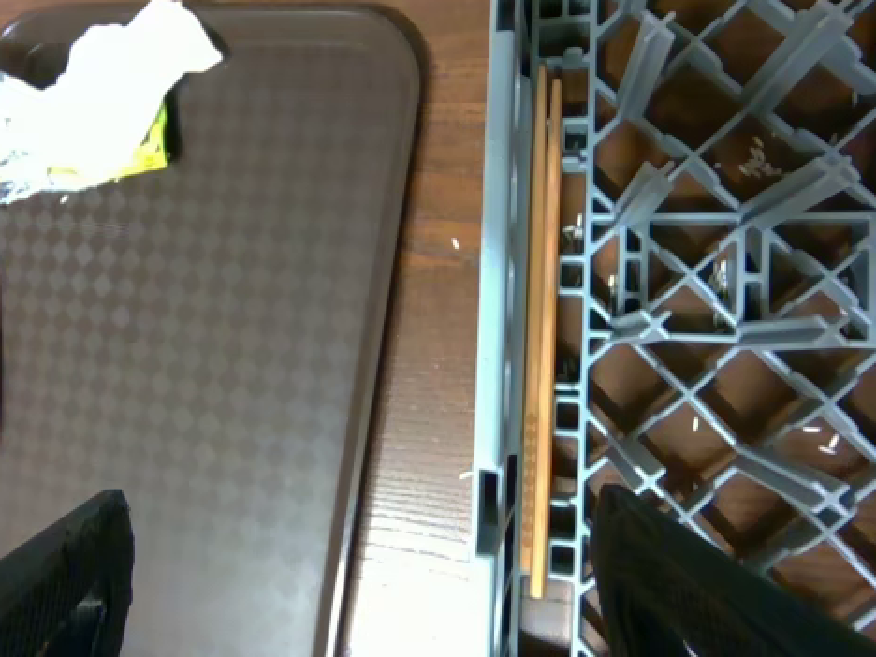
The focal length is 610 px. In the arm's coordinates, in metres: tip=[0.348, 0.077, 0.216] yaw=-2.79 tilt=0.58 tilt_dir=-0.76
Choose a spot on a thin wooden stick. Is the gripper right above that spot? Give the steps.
Thin wooden stick: at (532, 395)
Going straight down, the gripper lands at: (486, 423)
Gap right in the picture ≈ 0.024 m
Gap up in the picture ≈ 0.015 m
Picture right, in the arm's axes = (cos(yaw), sin(yaw)) = (cos(-2.79), sin(-2.79)) = (-0.939, -0.344)
Picture up, in the arm's axes = (-sin(yaw), cos(yaw)) = (0.344, -0.939)
Move = gap right * picture right + gap up * picture up = 0.024 * (-0.939, -0.344) + 0.015 * (0.344, -0.939) = (-0.017, -0.022) m
New position = tip + move = (0.348, 0.077) + (-0.017, -0.022) = (0.331, 0.055) m
Length of the move = sqrt((-0.017)^2 + (-0.022)^2) = 0.028 m
Lined up (within 0.02 m)? 0.028 >= 0.02, so no
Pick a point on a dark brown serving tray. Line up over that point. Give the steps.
Dark brown serving tray: at (195, 281)
Going straight down, the gripper lands at: (486, 423)
Gap right in the picture ≈ -0.169 m
Gap up in the picture ≈ 0.077 m
Picture right, in the arm's axes = (cos(yaw), sin(yaw)) = (cos(-2.79), sin(-2.79)) = (-0.939, -0.344)
Picture up, in the arm's axes = (-sin(yaw), cos(yaw)) = (0.344, -0.939)
Move = gap right * picture right + gap up * picture up = -0.169 * (-0.939, -0.344) + 0.077 * (0.344, -0.939) = (0.185, -0.014) m
New position = tip + move = (0.348, 0.077) + (0.185, -0.014) = (0.533, 0.063) m
Length of the move = sqrt(0.185^2 + (-0.014)^2) = 0.186 m
Lined up before the move (within 0.02 m)? 0.186 >= 0.02, so no
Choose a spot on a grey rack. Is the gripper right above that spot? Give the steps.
Grey rack: at (553, 21)
Going straight down, the gripper lands at: (486, 423)
Gap right in the picture ≈ 0.036 m
Gap up in the picture ≈ 0.197 m
Picture right, in the arm's axes = (cos(yaw), sin(yaw)) = (cos(-2.79), sin(-2.79)) = (-0.939, -0.344)
Picture up, in the arm's axes = (-sin(yaw), cos(yaw)) = (0.344, -0.939)
Move = gap right * picture right + gap up * picture up = 0.036 * (-0.939, -0.344) + 0.197 * (0.344, -0.939) = (0.034, -0.197) m
New position = tip + move = (0.348, 0.077) + (0.034, -0.197) = (0.382, -0.120) m
Length of the move = sqrt(0.034^2 + (-0.197)^2) = 0.200 m
Lined up (within 0.02 m)? 0.200 >= 0.02, so no
